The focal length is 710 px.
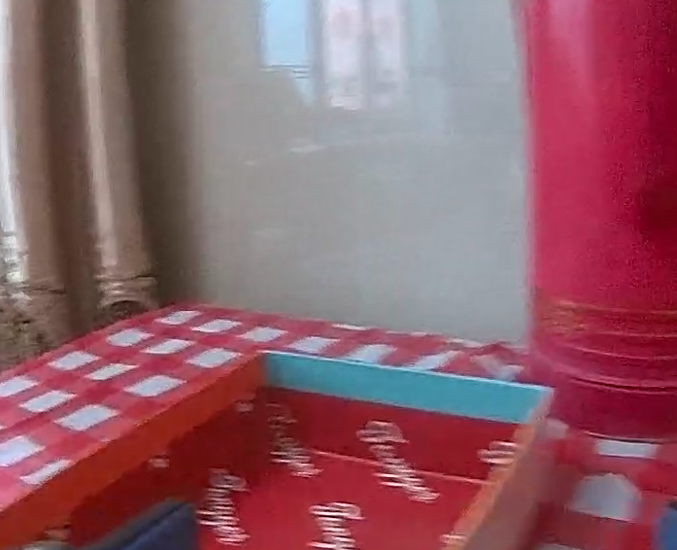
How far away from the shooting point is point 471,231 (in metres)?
0.572

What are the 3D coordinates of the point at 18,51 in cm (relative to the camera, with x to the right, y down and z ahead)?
(-32.8, -23.0, 66.3)

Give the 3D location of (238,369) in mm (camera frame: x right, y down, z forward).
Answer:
(-53, 49, 378)

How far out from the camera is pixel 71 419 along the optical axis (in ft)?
1.519

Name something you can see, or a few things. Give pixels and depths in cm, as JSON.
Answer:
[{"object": "red thermos", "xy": [639, 145], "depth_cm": 33.1}, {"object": "red cardboard box", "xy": [396, 385], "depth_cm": 36.3}]

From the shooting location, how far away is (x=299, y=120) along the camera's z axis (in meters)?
0.649

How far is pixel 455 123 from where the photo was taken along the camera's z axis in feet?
1.844

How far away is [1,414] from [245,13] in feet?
1.384

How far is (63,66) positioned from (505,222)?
1.569ft

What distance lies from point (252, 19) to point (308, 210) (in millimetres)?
193

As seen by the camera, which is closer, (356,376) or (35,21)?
(356,376)

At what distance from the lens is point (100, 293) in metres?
0.744

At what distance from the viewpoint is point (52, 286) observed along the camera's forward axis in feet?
2.349

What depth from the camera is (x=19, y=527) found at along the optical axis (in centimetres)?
25.3

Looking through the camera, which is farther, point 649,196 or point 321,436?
point 321,436

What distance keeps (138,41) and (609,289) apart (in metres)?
0.598

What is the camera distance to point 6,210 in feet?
2.280

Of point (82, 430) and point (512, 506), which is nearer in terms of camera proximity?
point (512, 506)
